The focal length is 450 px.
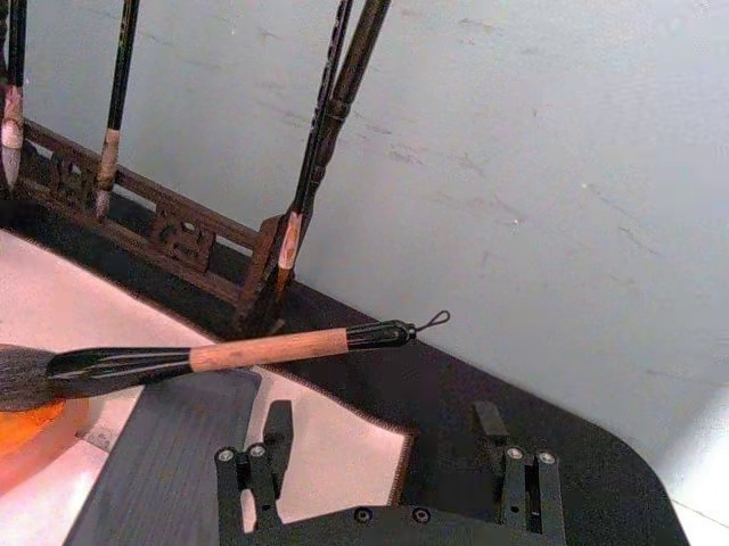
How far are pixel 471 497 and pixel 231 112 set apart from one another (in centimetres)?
40.3

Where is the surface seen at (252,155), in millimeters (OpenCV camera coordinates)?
(-112, -121, 458)

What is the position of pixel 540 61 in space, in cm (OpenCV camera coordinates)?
(14.5, -17.2, 36.1)

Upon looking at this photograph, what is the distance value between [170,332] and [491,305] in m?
0.294

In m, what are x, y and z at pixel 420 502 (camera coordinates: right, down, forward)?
(0.039, 0.151, 0.293)

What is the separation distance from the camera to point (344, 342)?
0.228 m

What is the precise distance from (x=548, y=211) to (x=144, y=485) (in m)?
0.365

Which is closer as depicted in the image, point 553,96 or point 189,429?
point 189,429

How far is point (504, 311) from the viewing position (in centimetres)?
44.3

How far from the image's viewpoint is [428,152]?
41.0cm

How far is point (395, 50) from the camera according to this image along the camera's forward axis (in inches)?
15.24

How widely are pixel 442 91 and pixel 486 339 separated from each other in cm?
24.4

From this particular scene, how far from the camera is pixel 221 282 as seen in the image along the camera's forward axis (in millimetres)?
324

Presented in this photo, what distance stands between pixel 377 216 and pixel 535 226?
0.486 ft

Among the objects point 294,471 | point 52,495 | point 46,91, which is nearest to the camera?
point 52,495

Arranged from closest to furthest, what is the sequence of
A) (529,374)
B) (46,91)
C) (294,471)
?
(294,471)
(529,374)
(46,91)

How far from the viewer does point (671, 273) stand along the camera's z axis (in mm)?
390

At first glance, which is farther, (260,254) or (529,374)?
(529,374)

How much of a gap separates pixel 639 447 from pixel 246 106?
52.7 centimetres

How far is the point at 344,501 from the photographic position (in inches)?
10.78

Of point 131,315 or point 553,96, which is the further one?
point 553,96

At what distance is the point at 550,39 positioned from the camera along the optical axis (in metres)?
0.353

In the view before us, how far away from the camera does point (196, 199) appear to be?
495mm
